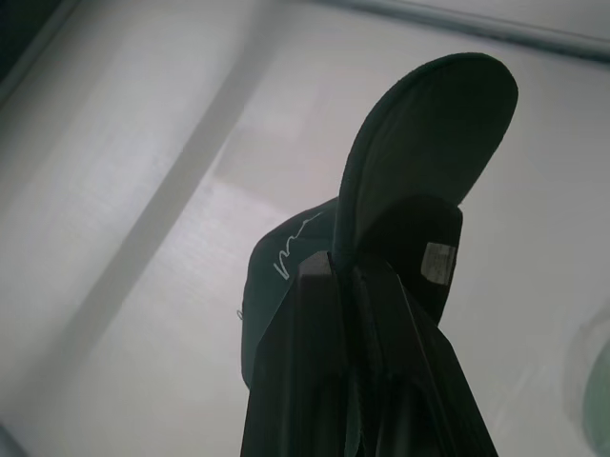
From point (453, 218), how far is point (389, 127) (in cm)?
5.9

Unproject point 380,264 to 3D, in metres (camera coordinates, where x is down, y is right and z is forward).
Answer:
(0.007, 0.017, 0.082)

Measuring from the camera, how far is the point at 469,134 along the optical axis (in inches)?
4.68

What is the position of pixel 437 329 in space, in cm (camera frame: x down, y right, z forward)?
(1.9, 2.5, 7.1)

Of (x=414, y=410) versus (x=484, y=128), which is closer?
(x=414, y=410)

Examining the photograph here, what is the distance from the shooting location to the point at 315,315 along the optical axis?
67 millimetres

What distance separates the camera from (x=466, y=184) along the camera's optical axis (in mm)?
142

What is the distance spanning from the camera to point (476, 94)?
10.6cm

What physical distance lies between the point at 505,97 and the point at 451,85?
3.3cm

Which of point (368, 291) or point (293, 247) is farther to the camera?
point (293, 247)

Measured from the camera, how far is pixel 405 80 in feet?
0.281

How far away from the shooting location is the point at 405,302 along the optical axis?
0.237ft

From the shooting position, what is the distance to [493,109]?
0.383 feet

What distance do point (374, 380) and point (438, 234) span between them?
79 mm

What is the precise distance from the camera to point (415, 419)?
59mm

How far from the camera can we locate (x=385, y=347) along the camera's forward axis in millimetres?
63

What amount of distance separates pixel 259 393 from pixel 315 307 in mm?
17

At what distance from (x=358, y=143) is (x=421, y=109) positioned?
0.023m

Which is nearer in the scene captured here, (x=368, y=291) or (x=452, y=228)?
(x=368, y=291)

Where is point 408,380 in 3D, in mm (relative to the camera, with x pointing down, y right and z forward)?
(24, 17, 60)
